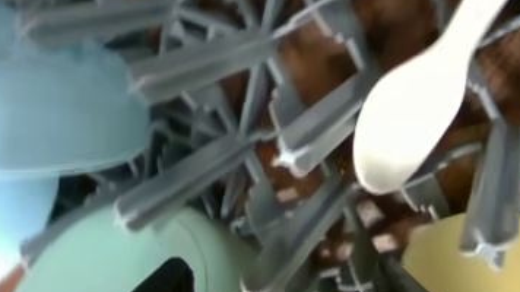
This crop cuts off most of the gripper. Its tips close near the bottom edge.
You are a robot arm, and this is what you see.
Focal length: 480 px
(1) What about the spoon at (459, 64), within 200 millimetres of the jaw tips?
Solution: Yes
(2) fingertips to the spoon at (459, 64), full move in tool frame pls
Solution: Right by 57 millimetres, then up by 20 millimetres, then forward by 72 millimetres
